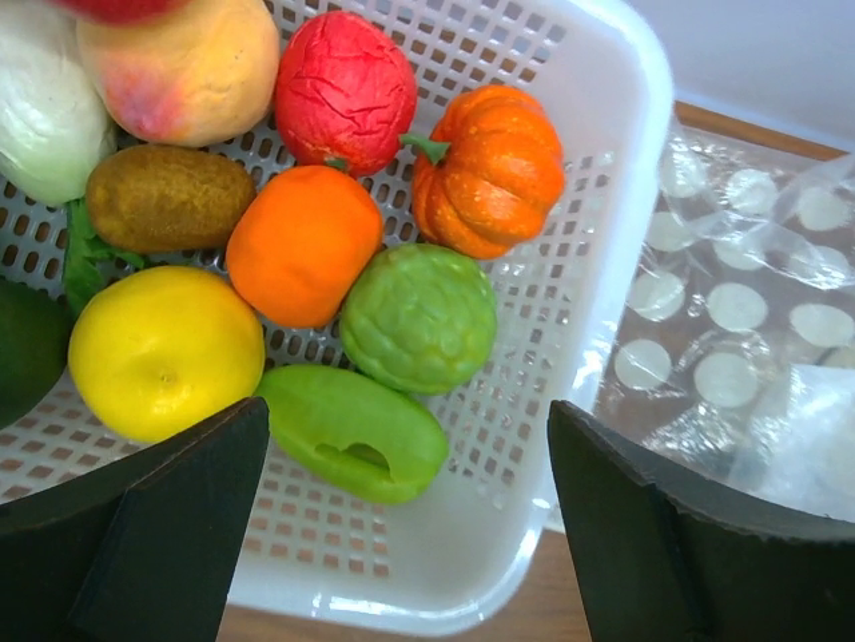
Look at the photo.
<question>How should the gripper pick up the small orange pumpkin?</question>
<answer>Gently, around its body, not by the stem.</answer>
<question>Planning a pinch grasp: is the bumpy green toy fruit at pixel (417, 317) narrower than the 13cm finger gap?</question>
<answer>yep</answer>
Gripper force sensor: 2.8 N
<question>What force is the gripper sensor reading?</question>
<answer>2.8 N</answer>
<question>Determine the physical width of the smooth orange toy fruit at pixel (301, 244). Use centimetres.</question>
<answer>The width across the smooth orange toy fruit at pixel (301, 244) works out to 5.4cm.</answer>
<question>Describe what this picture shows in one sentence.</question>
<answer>A robot's dark gripper fingers are over a white plastic basket holding colourful toy fruit and vegetables, with clear plastic packaging beside it.</answer>
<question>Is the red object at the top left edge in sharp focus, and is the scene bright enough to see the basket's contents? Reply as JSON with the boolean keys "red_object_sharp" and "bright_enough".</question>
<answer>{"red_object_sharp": false, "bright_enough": true}</answer>
